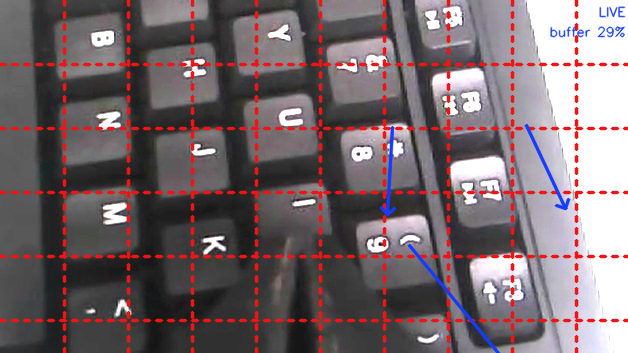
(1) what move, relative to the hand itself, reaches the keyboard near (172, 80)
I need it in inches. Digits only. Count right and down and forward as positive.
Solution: (-1.0, -1.4, +1.3)
